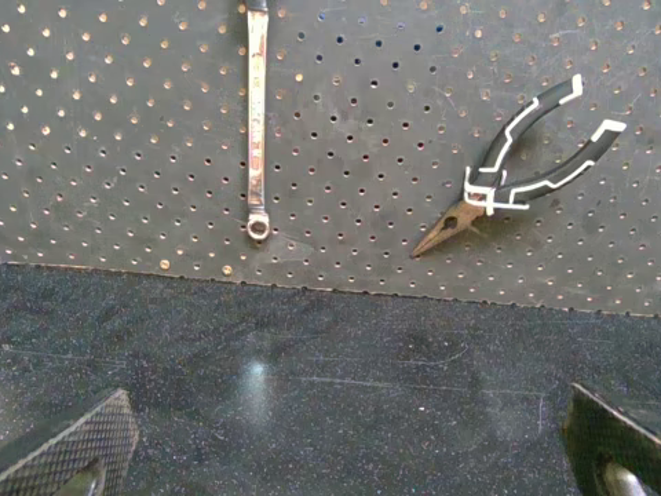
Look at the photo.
**Question for the scene: gripper goes 56 centimeters ahead in its facing direction — is the wrench near (256, 124) still beyond it? Reply YES or NO.**
NO

**Compute the x-y correction (gripper frame, no approach) needed to point the gripper at the wrench near (256, 124). Reply in plain English.**
Before approaching the wrench near (256, 124), the arm must first move 7.3 centimeters to the left and 1.2 centimeters up.

